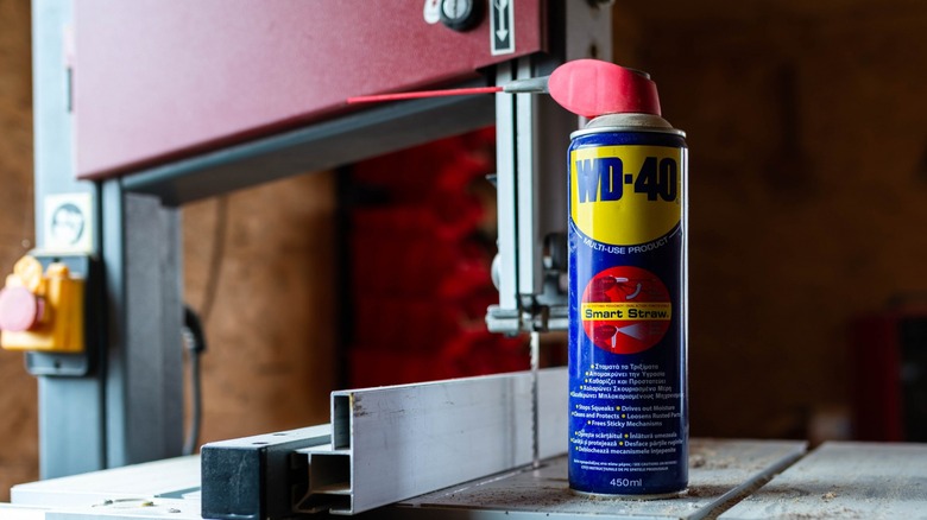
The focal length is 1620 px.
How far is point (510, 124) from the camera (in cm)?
102.4
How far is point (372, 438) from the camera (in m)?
0.890
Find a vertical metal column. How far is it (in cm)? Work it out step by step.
Position in the image: (143, 327)
Endpoints: (138, 196), (145, 460)
Size in the image = √((145 - 138)² + (460 - 196)²) = 264 px
True size ≈ 19.8 cm
Distance from the camera = focal length × true size / size in the image = 1620 × 19.8 / 264 = 121.5 cm
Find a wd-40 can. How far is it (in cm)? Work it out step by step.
Position in the image: (626, 306)
Endpoints: (626, 114), (626, 495)
Size in the image = 495 - 114 = 381 px
True size ≈ 21.7 cm
Distance from the camera = focal length × true size / size in the image = 1620 × 21.7 / 381 = 92.3 cm
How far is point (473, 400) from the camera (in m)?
1.005
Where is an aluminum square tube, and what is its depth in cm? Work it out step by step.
Position in the image: (432, 437)
Endpoints: (310, 470), (565, 401)
Size in the image = √((565 - 310)² + (470 - 401)²) = 264 px
True size ≈ 15.4 cm
Distance from the camera = focal length × true size / size in the image = 1620 × 15.4 / 264 = 94.5 cm
